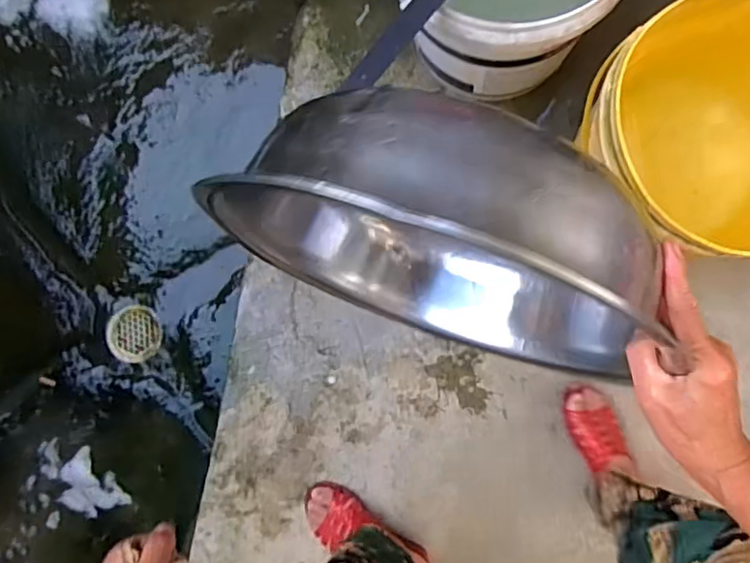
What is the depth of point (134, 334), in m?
1.242
